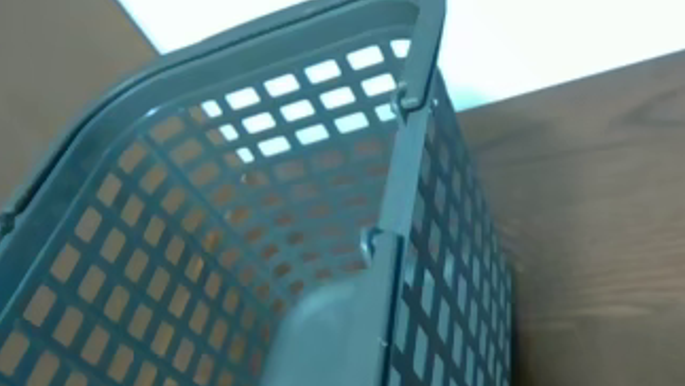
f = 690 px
Pixel (622, 153) has a depth from the camera of 645 millimetres.
Going straight from pixel (30, 189) to pixel (374, 215) covers 257 millimetres.
Measured from the camera, the farther of pixel (431, 234) and pixel (18, 272) is pixel (18, 272).
